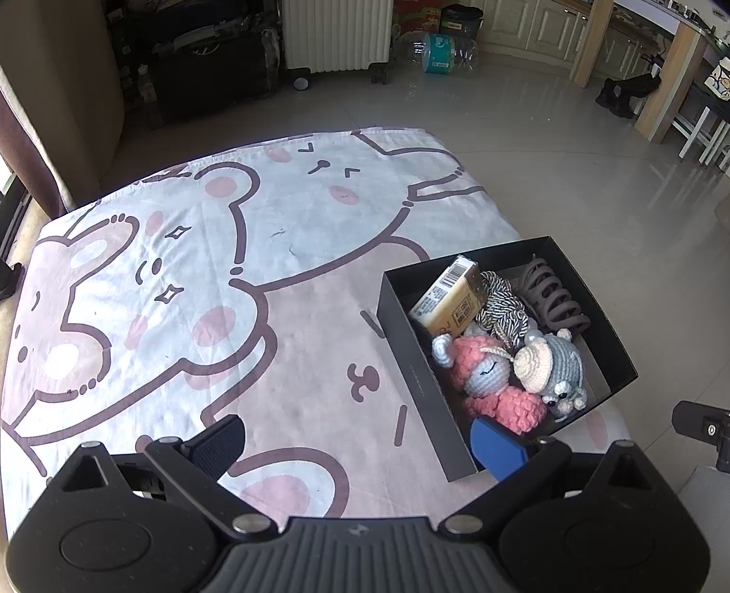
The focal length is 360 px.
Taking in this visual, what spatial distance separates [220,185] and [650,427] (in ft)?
2.70

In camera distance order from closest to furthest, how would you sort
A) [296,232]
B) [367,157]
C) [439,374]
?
[439,374] < [296,232] < [367,157]

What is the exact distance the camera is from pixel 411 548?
50 millimetres

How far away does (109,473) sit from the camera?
0.206ft

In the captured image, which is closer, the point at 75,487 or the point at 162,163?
the point at 75,487

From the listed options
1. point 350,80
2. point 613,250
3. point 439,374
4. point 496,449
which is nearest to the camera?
point 496,449

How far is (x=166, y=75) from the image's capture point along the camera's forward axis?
79.4 centimetres

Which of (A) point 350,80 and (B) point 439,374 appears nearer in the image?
(B) point 439,374

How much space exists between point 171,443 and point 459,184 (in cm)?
49.8

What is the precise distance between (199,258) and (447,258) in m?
0.28

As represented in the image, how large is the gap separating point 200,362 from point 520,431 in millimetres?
293

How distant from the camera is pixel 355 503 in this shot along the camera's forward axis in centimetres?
25.5

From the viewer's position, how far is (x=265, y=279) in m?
0.38

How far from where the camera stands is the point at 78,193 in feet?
1.64

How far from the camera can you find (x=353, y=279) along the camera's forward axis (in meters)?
0.38

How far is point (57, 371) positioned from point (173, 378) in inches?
6.93

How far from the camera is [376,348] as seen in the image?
0.34 m

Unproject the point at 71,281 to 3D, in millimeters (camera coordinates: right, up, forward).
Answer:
(-401, 34, 372)

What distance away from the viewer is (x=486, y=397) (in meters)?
0.28

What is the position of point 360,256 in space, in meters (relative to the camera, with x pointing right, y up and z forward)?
(-0.005, 0.045, 0.401)

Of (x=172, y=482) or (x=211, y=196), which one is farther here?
(x=211, y=196)

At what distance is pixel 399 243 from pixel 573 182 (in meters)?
0.76

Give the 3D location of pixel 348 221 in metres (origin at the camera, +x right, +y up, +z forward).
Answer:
(-0.020, 0.091, 0.432)
